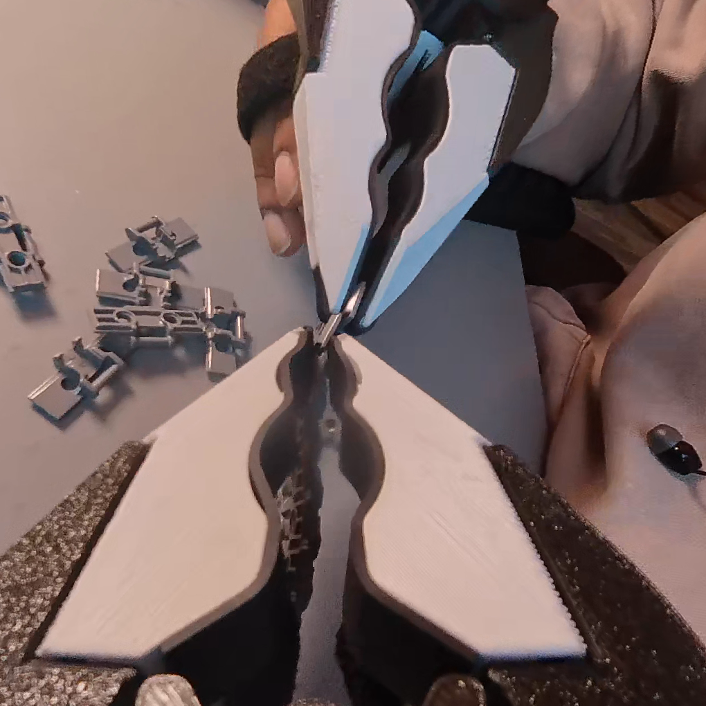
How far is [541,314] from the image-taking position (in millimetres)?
348

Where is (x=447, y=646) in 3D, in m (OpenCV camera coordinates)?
(0.011, 0.035, 0.063)

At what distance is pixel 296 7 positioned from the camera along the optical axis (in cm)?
16.0

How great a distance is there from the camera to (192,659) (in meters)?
0.061

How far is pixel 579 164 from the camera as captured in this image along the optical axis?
14.46 inches

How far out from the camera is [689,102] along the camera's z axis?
1.092 ft

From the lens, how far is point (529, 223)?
371 millimetres

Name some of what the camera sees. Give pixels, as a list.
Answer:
- small grey plastic link [334,326]

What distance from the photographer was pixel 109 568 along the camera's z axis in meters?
0.070

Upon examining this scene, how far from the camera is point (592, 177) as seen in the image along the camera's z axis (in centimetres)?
38.9
